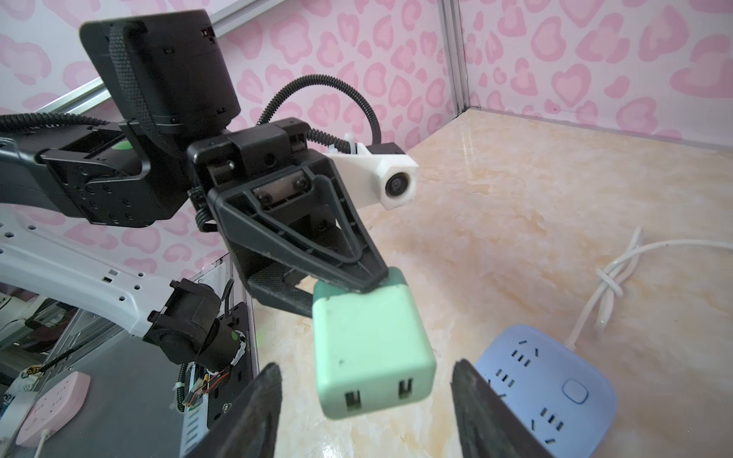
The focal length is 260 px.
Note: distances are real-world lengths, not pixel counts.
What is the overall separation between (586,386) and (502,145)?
1.483ft

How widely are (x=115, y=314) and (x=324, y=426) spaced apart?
278 mm

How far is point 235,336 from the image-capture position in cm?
42.4

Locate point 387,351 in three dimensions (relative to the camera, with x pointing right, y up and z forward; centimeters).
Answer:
(0.8, -3.9, 8.9)

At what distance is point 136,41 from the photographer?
0.136 m

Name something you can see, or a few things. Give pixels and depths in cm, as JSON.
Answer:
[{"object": "green plug", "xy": [370, 344], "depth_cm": 9.0}]

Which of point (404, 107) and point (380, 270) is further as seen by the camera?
point (404, 107)

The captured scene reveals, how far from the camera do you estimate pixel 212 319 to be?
1.228ft

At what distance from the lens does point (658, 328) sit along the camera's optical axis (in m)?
0.253

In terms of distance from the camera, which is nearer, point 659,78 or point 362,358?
point 362,358

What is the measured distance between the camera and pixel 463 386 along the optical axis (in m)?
0.082

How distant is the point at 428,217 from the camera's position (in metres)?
0.488

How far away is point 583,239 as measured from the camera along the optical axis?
342 millimetres

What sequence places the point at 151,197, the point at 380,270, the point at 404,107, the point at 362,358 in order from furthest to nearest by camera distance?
the point at 404,107 → the point at 151,197 → the point at 380,270 → the point at 362,358

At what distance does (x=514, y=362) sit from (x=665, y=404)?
116 mm

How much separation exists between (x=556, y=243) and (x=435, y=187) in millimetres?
241

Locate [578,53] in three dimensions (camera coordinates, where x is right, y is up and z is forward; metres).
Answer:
(0.391, 0.303, 0.469)

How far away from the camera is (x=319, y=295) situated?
0.350 feet
